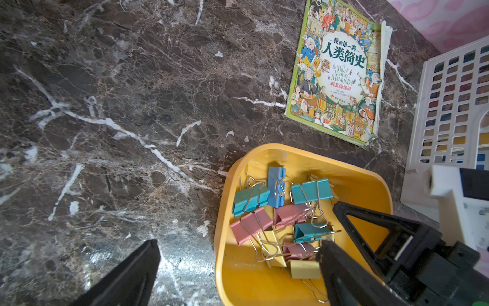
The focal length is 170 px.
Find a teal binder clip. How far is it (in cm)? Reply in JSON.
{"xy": [250, 199], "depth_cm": 21.4}
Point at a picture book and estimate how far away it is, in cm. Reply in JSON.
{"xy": [335, 92], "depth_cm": 29.2}
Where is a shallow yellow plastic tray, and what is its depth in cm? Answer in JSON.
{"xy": [248, 284], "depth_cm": 19.6}
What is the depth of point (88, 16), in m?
0.184
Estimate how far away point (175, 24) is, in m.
0.214
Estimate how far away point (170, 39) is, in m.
0.212
